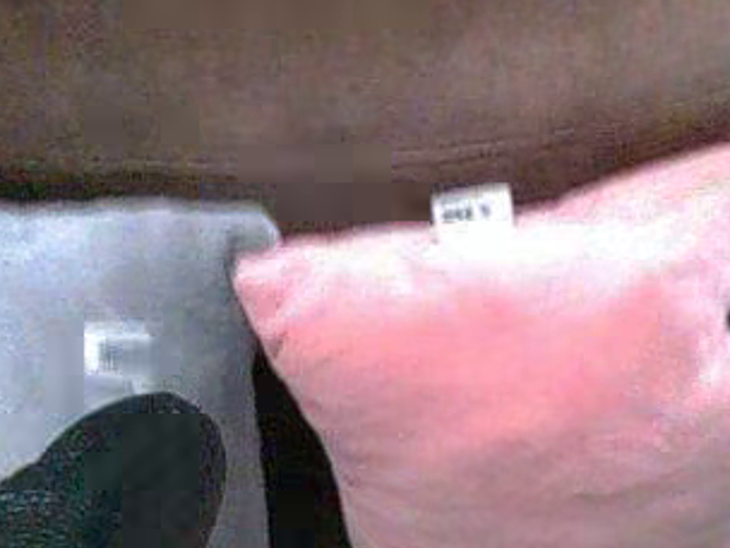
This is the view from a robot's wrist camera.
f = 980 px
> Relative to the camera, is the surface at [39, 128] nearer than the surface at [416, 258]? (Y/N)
N
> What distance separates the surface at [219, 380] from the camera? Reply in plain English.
35.8 cm from the camera.
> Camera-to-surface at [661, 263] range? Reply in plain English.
It's roughly 33.8 cm from the lens.
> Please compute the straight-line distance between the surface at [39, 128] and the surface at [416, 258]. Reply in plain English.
About 16.3 cm, straight-line.
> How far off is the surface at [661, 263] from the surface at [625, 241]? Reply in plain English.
1.5 cm
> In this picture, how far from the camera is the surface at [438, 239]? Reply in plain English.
The depth is 35.2 cm.
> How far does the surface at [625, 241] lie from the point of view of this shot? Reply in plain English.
Around 34.0 cm.
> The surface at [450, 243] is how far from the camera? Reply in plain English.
I'd estimate 34.9 cm.
